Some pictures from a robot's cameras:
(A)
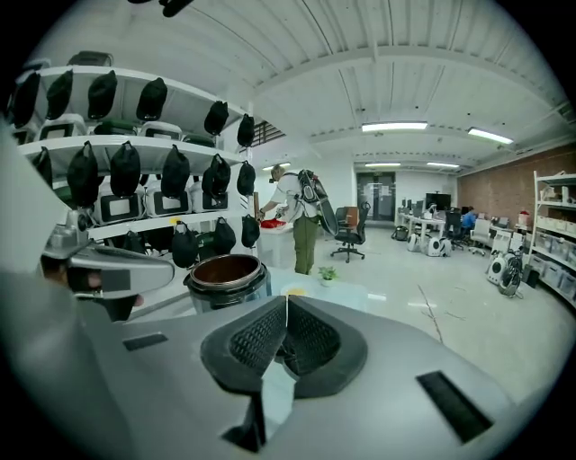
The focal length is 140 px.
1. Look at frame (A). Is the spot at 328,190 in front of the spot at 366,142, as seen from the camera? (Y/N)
N
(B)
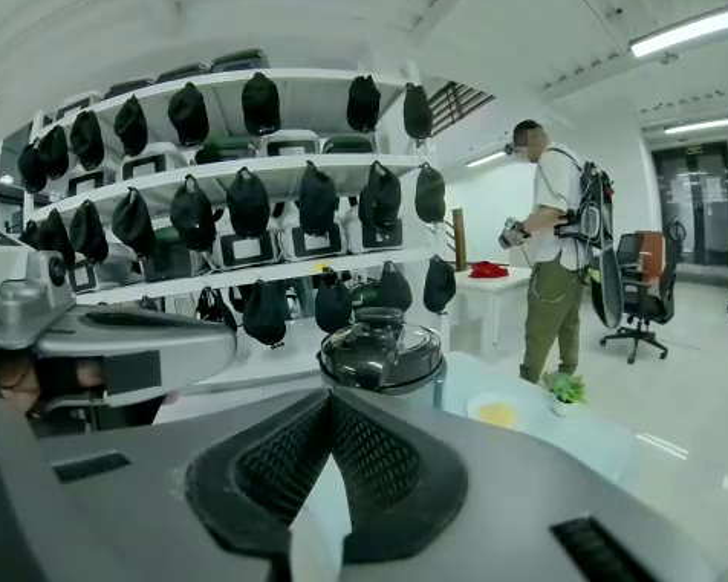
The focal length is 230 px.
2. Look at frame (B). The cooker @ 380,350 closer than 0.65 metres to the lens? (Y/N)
Y
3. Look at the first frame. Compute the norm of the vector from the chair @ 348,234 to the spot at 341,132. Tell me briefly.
Roughly 2.53 metres in a straight line.
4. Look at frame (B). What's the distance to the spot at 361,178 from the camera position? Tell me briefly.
Estimated at 1.10 metres.
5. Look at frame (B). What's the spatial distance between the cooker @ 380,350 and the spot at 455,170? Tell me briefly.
Just about 5.55 metres.
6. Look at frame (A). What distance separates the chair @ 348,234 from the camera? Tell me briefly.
2.47 metres.
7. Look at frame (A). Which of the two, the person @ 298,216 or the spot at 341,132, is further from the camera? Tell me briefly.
The spot at 341,132 is the farther one.
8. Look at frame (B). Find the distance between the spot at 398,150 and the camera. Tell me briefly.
About 1.30 metres from the camera.
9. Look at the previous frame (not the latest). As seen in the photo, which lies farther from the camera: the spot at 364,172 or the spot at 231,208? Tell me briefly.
The spot at 364,172 lies farther out.
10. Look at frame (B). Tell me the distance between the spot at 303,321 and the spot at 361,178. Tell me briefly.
Best guess: 0.88 metres.
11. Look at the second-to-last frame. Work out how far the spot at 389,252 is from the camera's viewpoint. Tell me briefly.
2.58 metres, roughly.
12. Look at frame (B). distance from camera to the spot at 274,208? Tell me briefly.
I'd say 1.35 metres.
